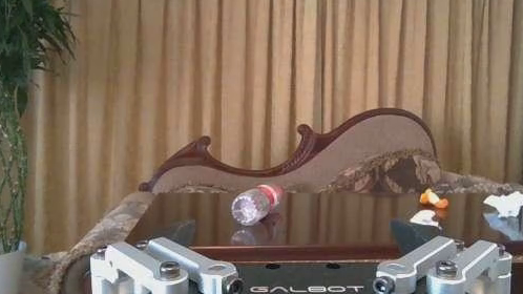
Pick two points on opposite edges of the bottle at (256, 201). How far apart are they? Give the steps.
True span ≈ 6.2 cm
Edge pixels: (251, 189), (264, 217)
Apparent span = √((264 - 251)² + (217 - 189)²) = 31 px
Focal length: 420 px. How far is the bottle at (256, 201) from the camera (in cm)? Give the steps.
Distance from the camera = focal length · true span / apparent span = 420 · 6.2 / 31 = 84.0 cm
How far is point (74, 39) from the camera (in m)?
2.317
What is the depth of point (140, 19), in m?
2.720
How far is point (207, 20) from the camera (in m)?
2.785
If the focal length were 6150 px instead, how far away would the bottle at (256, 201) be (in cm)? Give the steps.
Distance from the camera = focal length · true span / apparent span = 6150 · 6.2 / 31 = 1230.0 cm
